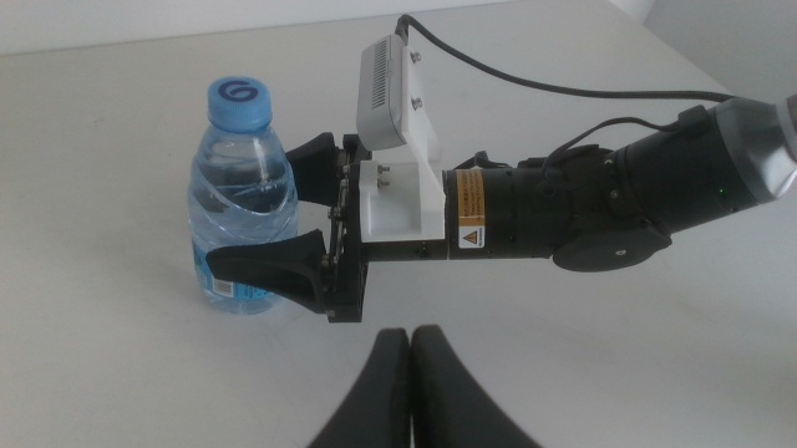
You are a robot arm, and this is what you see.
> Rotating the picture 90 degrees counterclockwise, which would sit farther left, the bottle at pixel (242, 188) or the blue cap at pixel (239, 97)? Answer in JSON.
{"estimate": "the blue cap"}
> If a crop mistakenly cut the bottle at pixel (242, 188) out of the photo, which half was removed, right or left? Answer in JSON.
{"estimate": "left"}
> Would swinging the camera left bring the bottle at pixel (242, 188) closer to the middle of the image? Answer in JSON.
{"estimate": "yes"}
